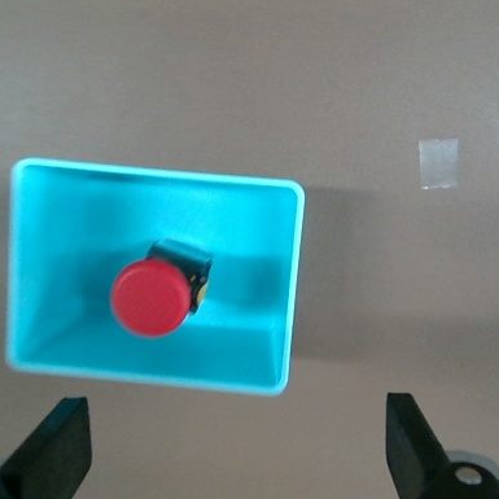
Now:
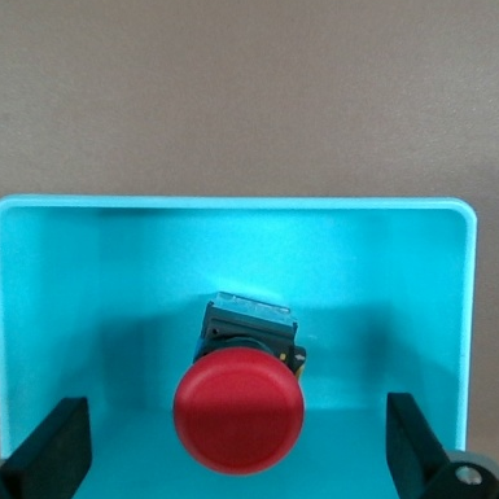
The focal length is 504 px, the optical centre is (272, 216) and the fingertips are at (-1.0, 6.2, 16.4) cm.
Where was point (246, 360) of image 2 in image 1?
[155, 267]
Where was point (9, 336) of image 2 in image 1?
[20, 247]
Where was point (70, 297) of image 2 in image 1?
[63, 230]
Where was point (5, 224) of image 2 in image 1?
[23, 175]
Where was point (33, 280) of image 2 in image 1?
[38, 213]
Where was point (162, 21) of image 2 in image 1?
[140, 51]
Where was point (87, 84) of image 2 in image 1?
[87, 90]
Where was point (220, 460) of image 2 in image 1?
[135, 326]
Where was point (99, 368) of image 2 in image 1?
[80, 284]
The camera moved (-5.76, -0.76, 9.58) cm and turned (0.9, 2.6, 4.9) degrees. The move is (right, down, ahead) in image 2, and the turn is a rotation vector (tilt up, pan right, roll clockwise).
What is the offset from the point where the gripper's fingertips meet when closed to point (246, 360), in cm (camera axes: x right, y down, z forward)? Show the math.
Match in image 1: (155, 267)
Lens distortion: small
Corrected for the turn = (155, 267) rotated by (-0.9, -2.6, -4.9) degrees = (136, 287)
Shift in x = 136 - 246 = -110 px
Pixels from centre = 136 - 272 = -136 px
Depth = (focal length * move right - pixels from centre * move ahead) / shift = (504 * (-5.76) - (-136) * 9.58) / (-110) = (-2903.04 - (-1302.88)) / (-110) = -1600.16 / (-110) = 14.5 cm
Right of the camera = (x - centre x) * depth / focal length = (246 - 272) * 14.5 / 504 = -0.7 cm
Down from the camera = (y - centre y) * depth / focal length = (360 - 216) * 14.5 / 504 = 4.1 cm
From the fingertips = (right, down, depth) - fingertips = (-0.7, 4.1, 14.5) - (-1.0, 6.2, 16.4) = (0.3, -2.1, -1.9) cm
Would closing now pinch that exact spot? no
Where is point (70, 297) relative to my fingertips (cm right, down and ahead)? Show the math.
Match in image 1: (63, 230)
Lens distortion: small
Corrected for the turn = (63, 230) rotated by (-0.9, -2.6, -4.9) degrees = (38, 257)
Shift in y = 257 - 297 = -40 px
Pixels from centre = 257 - 216 = 41 px
Depth = (focal length * move down - pixels from centre * move ahead) / shift = (504 * (-0.76) - 41 * 9.58) / (-40) = (-383.04 - 392.78) / (-40) = -775.82 / (-40) = 19.4 cm
Right of the camera = (x - centre x) * depth / focal length = (70 - 272) * 19.4 / 504 = -7.8 cm
Down from the camera = (y - centre y) * depth / focal length = (297 - 216) * 19.4 / 504 = 3.1 cm
From the fingertips = (right, down, depth) - fingertips = (-7.8, 3.1, 19.4) - (-1.0, 6.2, 16.4) = (-6.8, -3.1, 3.0) cm
Would closing now pinch that exact spot? no
